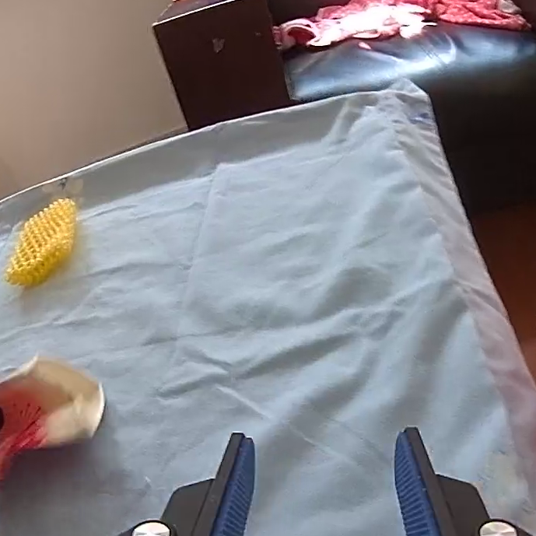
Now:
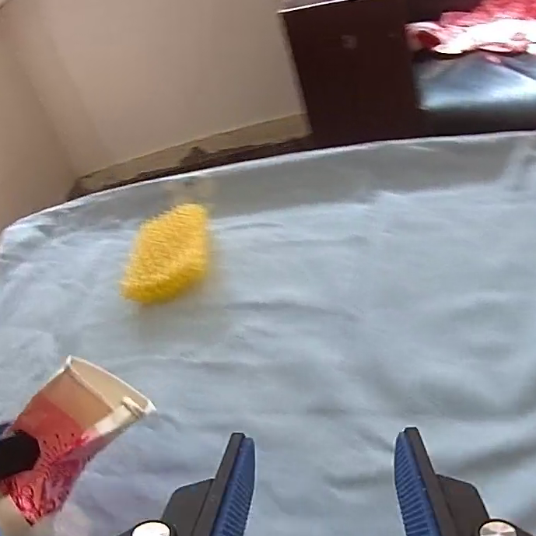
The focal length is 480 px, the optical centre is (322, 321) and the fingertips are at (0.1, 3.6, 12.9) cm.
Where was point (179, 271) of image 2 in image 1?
[49, 252]
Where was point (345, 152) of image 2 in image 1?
[191, 136]
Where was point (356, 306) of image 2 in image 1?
[190, 256]
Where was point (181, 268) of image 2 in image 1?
[51, 250]
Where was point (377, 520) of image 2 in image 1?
[197, 417]
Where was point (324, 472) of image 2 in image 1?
[154, 387]
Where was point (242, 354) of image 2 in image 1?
[98, 310]
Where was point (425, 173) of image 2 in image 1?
[258, 142]
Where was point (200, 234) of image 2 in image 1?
[67, 221]
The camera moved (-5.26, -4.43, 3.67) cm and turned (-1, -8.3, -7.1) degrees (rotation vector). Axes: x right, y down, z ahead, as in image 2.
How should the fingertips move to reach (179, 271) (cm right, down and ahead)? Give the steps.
Same point in image 1: (49, 252)
Lens distortion: too large to triangulate
Depth by eye ≈ 28.7 cm
Right of the camera ≈ -8.9 cm
Down from the camera ≈ -3.1 cm
From the fingertips = (right, down, depth) - fingertips = (-8.9, -3.1, 28.7) - (0.1, 3.6, 12.9) = (-9.0, -6.7, 15.8) cm
Is that point where the fingertips would close? no
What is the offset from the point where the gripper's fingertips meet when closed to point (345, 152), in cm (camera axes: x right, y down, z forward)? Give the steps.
Same point in image 1: (191, 136)
Lens distortion: too large to triangulate
Depth by eye ≈ 33.6 cm
Right of the camera ≈ 1.7 cm
Down from the camera ≈ -12.4 cm
From the fingertips = (right, down, depth) - fingertips = (1.7, -12.4, 33.6) - (0.1, 3.6, 12.9) = (1.6, -16.0, 20.7) cm
Is that point where the fingertips would close? no
